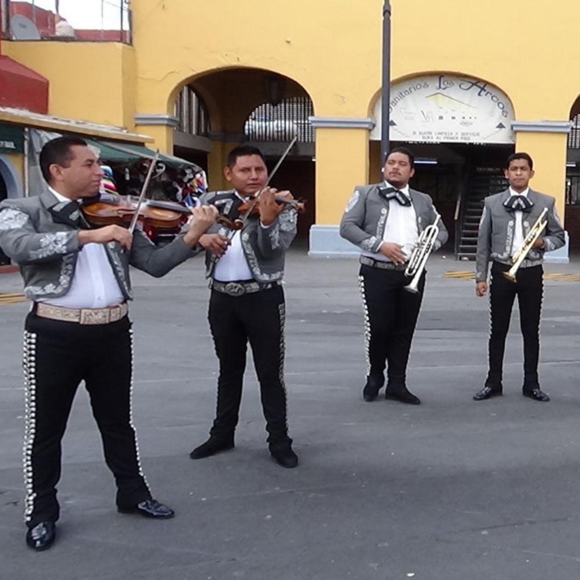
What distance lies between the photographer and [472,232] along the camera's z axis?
2012 cm

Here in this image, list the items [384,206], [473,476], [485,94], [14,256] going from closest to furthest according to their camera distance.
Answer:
[14,256] → [473,476] → [384,206] → [485,94]

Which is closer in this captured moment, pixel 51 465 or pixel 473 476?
pixel 51 465

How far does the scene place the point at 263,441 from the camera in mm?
5410

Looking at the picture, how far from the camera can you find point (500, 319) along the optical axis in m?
6.43

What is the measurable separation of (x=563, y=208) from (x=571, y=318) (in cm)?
867

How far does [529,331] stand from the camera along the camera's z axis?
6453mm

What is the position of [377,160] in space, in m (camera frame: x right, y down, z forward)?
(2.26, -3.32, 21.62)

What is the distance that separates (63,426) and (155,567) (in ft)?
2.58

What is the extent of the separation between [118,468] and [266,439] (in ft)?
4.81

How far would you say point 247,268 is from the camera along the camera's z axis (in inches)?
188

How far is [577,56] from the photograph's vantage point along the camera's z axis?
59.1 ft

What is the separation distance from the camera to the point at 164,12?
61.5ft

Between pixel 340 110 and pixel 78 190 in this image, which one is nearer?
pixel 78 190

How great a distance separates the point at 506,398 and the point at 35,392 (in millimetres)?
3900

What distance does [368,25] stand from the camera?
715 inches

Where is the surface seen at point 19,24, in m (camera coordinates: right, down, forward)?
(-5.82, -5.72, 18.11)

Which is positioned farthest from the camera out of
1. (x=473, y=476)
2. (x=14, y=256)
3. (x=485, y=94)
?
(x=485, y=94)

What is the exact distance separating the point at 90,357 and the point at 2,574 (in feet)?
3.27

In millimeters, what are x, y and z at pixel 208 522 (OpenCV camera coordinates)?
(-404, 1146, 4148)

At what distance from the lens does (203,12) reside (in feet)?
61.2

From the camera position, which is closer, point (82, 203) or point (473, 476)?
point (82, 203)

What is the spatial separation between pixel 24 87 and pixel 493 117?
9.97 m
